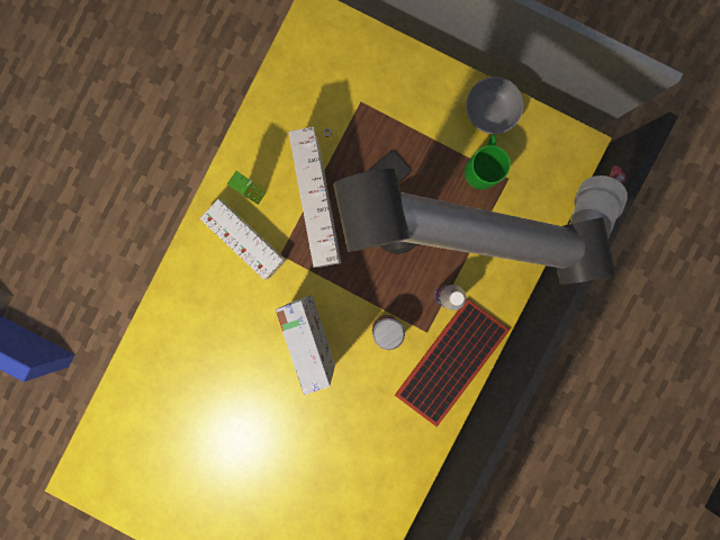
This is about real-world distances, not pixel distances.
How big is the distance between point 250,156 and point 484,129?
22.95 inches

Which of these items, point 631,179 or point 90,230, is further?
point 90,230

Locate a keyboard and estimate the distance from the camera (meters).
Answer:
(451, 362), 1.472 meters

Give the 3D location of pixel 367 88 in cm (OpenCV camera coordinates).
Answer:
(1.8, -45.4, 148.8)

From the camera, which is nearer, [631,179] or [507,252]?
[507,252]

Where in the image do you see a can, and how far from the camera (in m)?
(388, 332), 1.379 m

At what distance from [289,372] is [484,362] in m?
0.484

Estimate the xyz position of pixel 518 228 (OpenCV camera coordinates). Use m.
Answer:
(0.235, -0.061, 0.893)

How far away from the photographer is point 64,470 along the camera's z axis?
4.887ft

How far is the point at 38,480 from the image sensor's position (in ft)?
7.061

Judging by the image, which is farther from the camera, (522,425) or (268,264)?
(522,425)

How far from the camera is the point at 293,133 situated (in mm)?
1297

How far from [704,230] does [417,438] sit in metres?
1.386

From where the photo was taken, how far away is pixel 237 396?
1489mm

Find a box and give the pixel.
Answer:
(307, 344)

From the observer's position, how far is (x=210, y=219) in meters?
1.417

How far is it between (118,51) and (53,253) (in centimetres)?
77.9

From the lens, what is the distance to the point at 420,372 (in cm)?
147.5

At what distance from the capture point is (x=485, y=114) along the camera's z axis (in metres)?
1.484

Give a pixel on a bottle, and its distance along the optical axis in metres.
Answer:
[450, 296], 1.323 metres

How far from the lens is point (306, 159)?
51.07 inches
